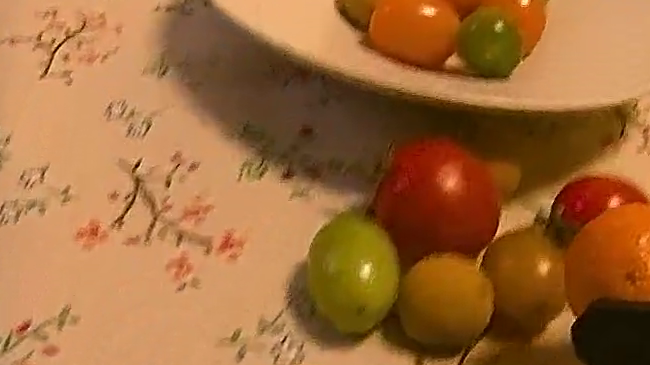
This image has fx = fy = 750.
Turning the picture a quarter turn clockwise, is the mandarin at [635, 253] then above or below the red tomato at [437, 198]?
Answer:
below
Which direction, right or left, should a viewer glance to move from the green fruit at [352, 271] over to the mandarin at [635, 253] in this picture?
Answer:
right
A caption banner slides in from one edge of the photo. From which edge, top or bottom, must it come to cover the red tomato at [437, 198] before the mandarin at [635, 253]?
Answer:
top
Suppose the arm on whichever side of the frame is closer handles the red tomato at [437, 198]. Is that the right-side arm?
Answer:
yes
